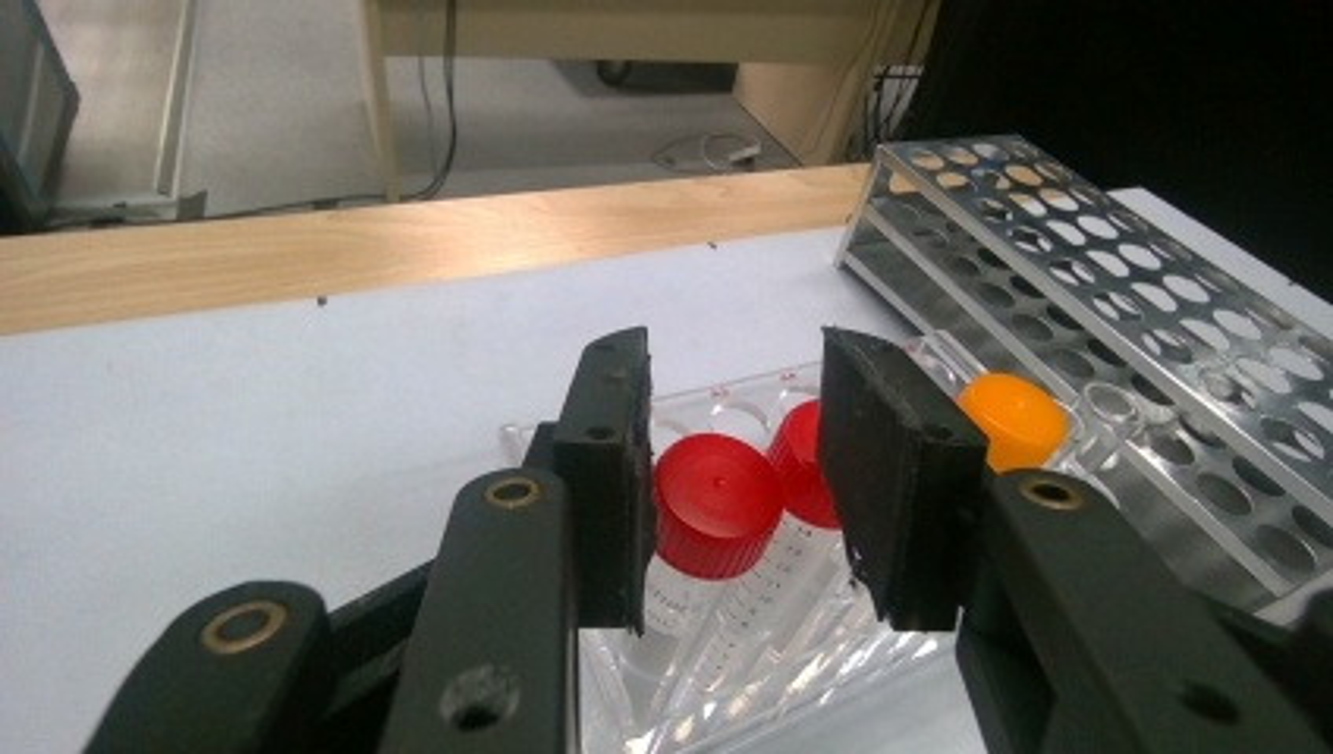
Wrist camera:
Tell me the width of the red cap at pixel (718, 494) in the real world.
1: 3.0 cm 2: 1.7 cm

2: 1.7 cm

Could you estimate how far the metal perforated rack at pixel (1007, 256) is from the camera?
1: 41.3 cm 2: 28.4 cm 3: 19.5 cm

2: 28.4 cm

